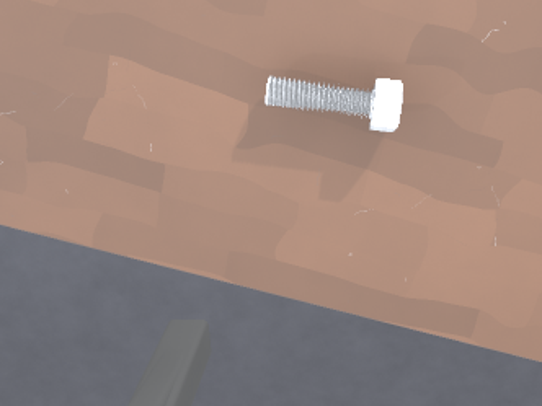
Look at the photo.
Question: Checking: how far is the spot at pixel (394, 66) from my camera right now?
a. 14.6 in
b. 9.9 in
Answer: b

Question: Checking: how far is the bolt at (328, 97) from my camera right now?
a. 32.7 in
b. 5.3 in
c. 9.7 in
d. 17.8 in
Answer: c

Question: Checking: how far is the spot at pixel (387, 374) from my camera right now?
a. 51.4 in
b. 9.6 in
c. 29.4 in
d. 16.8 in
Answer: a

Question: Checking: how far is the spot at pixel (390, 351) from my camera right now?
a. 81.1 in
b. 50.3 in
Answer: b

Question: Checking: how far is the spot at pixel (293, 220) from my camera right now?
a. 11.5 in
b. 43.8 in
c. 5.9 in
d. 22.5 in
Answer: a

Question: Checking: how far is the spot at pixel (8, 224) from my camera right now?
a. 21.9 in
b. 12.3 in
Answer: b

